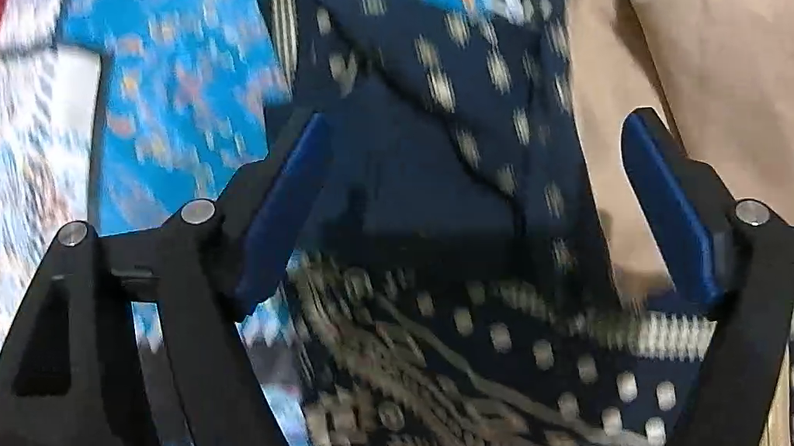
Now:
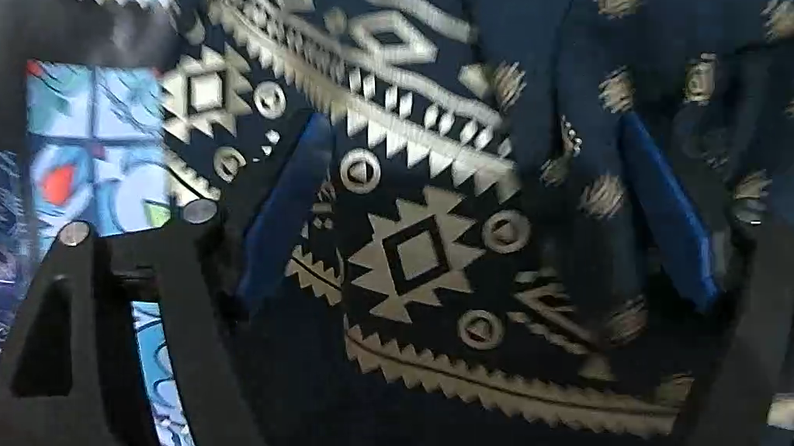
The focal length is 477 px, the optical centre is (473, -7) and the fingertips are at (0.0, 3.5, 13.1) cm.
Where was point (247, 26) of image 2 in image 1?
[368, 366]
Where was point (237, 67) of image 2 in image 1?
[365, 400]
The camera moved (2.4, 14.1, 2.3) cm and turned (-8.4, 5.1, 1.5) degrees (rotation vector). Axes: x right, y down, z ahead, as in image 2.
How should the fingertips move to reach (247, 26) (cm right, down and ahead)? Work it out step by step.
In image 1: (368, 366)
Lens distortion: too large to triangulate
Depth ≈ 16.5 cm
Right of the camera ≈ -8.5 cm
Down from the camera ≈ 1.3 cm
Offset = (right, down, depth) - fingertips = (-8.5, 1.3, 16.5) - (0.0, 3.5, 13.1) = (-8.5, -2.2, 3.4) cm
Between the fingers? no
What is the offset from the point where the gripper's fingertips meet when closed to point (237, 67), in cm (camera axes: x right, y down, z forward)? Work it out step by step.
In image 1: (365, 400)
Lens distortion: too large to triangulate
Depth ≈ 15.7 cm
Right of the camera ≈ -8.6 cm
Down from the camera ≈ 2.7 cm
Offset = (right, down, depth) - fingertips = (-8.6, 2.7, 15.7) - (0.0, 3.5, 13.1) = (-8.6, -0.8, 2.6) cm
Between the fingers? no
